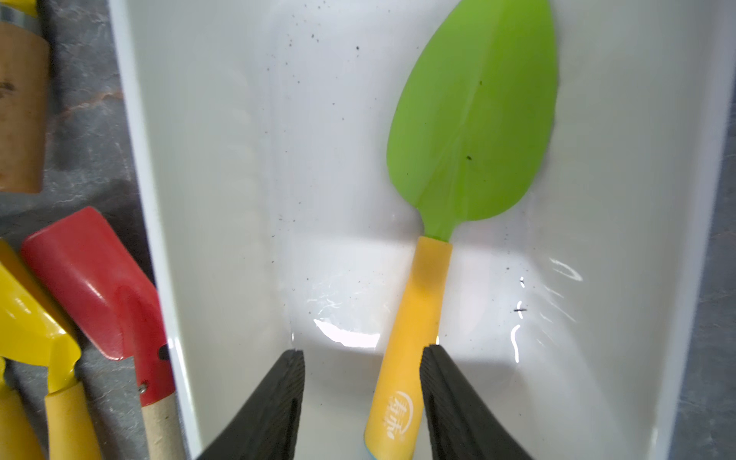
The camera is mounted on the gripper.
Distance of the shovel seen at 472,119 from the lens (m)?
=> About 0.120 m.
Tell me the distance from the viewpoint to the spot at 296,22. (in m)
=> About 0.129 m.
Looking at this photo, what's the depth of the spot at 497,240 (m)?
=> About 0.136 m.
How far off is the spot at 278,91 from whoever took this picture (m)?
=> About 0.135 m.
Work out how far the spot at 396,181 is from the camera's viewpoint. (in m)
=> About 0.129 m.
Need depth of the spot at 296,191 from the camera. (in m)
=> About 0.143 m.
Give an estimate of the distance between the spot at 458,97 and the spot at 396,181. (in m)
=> About 0.045 m.
